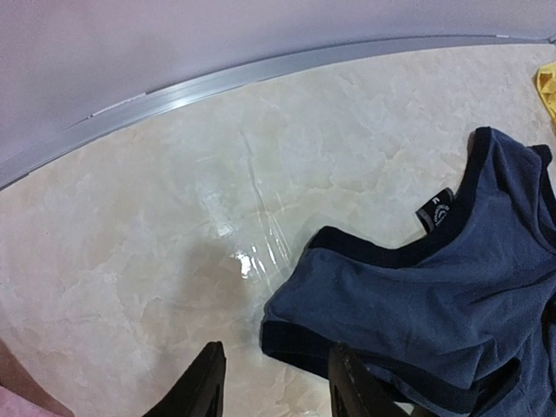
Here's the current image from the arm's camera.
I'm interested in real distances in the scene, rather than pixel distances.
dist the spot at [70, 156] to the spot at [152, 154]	0.061 meters
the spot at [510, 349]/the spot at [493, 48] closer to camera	The spot at [510, 349]
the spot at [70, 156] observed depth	0.165 meters
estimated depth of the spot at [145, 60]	0.161 meters
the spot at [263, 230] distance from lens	0.176 meters
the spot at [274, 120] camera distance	0.194 meters
